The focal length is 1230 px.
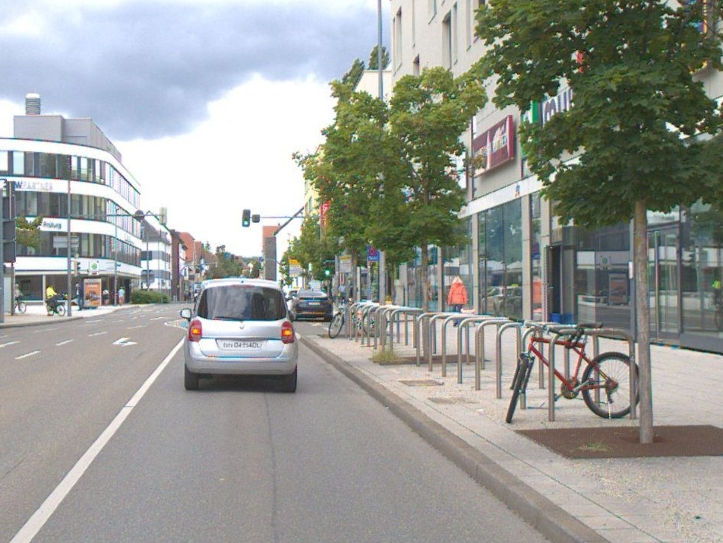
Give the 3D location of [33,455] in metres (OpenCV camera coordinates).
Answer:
(-2.99, 1.60, 10.96)

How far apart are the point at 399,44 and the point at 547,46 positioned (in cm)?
5483

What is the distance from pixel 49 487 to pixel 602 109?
544 centimetres

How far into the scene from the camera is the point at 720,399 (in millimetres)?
14944

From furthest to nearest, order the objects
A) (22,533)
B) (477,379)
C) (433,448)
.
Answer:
(477,379) → (433,448) → (22,533)

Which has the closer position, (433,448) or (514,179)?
(433,448)

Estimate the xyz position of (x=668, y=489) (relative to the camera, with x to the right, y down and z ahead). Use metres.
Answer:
(2.16, 1.47, 8.89)

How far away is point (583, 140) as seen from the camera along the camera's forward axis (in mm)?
11578

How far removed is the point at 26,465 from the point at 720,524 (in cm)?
566

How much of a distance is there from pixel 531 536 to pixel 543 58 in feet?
16.5

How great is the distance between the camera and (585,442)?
36.8ft

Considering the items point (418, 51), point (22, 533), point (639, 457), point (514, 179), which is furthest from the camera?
point (418, 51)

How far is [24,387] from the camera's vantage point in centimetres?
1838

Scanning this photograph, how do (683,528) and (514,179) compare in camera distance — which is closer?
(683,528)

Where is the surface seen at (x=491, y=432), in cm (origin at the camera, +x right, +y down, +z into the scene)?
(127, 150, 1216)

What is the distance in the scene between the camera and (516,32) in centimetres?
1120

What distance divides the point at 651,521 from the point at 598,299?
21931 mm

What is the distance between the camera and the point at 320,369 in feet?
76.0

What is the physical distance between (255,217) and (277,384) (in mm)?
59000

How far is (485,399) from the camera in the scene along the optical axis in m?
15.5

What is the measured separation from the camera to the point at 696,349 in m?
23.2

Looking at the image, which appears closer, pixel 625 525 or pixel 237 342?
pixel 625 525

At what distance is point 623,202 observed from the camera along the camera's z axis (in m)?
11.6
